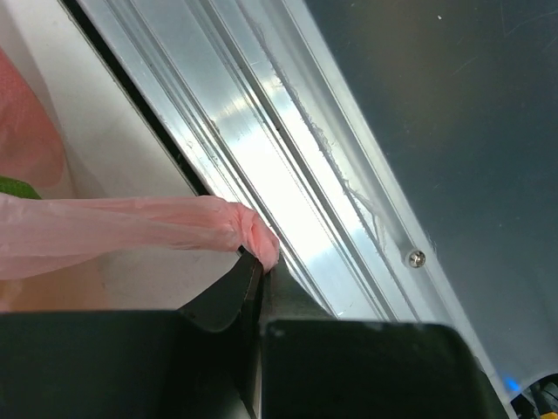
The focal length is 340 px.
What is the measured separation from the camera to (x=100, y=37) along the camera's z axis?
0.14m

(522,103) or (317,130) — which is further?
(522,103)

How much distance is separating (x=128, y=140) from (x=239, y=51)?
6.5cm

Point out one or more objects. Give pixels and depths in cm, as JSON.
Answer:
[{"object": "metal rail", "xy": [262, 147], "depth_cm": 16.7}]

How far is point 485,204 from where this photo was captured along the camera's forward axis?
20.4 centimetres

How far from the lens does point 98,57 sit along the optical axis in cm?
14.5

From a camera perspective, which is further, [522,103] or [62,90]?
[522,103]

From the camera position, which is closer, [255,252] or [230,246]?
[255,252]

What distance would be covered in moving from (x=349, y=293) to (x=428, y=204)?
6.8 cm

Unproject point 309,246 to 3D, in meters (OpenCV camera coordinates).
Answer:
(0.017, 0.017, 0.181)

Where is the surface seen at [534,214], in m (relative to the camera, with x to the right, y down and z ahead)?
(0.163, 0.001, 0.214)

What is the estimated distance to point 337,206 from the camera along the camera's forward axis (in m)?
0.18

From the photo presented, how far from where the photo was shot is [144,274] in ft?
0.54

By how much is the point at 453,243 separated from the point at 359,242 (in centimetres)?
6.2

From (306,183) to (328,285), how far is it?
0.188ft

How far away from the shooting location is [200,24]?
15.2cm

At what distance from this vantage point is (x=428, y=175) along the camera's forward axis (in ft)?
0.63

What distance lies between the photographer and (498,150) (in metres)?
0.20
